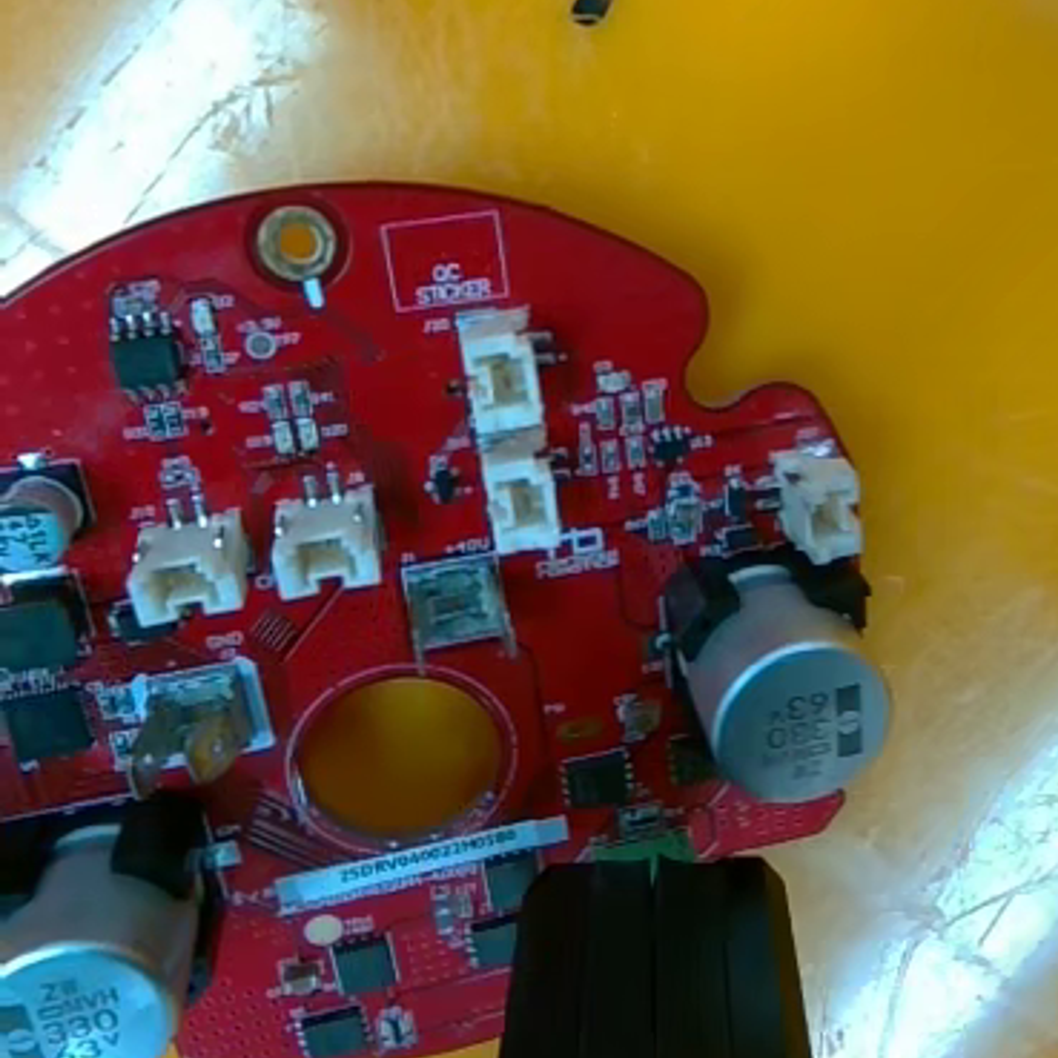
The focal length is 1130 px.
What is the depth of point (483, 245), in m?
0.090
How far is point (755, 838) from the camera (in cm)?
11.1
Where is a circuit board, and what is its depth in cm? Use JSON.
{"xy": [259, 463], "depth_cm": 9.2}
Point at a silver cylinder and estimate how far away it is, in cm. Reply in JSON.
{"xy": [781, 698], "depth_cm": 9.1}
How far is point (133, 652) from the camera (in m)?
0.094
